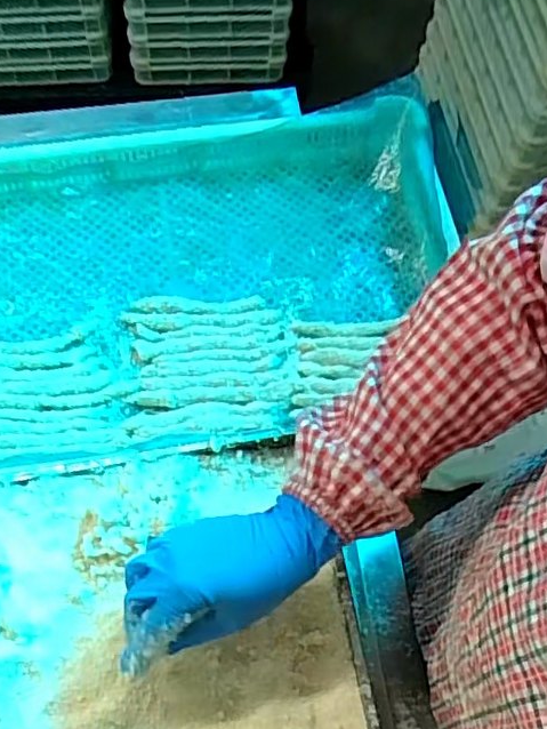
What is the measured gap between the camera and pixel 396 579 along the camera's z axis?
0.56 metres

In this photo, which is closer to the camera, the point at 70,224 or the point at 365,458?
the point at 365,458

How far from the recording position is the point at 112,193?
2.655 feet

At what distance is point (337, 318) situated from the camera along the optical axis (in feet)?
2.31

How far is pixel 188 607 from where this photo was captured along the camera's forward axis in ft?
1.23

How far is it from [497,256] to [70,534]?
0.36 meters

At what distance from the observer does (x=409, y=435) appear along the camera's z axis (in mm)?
405

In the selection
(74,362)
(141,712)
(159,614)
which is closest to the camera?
(159,614)

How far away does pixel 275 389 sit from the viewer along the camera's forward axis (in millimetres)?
641

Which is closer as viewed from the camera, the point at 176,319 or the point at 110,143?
the point at 176,319

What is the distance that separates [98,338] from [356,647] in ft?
1.31

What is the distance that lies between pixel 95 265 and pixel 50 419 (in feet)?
0.65

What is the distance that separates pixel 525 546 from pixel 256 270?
1.597ft

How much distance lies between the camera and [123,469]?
53.1 cm

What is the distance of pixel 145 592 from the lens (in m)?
0.39

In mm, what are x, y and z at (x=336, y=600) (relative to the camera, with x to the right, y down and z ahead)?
(48, 181, 477)

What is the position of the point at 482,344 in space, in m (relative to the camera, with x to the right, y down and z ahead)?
(0.121, -0.007, 0.400)

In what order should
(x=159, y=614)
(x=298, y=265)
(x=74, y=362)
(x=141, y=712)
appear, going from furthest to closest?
(x=298, y=265) → (x=74, y=362) → (x=141, y=712) → (x=159, y=614)

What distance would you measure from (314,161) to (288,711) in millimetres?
639

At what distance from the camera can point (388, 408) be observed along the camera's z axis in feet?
1.35

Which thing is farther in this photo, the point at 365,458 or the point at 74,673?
the point at 74,673

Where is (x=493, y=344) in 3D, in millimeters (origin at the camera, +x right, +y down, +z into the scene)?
(128, -7, 400)

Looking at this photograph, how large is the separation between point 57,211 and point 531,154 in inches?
20.02
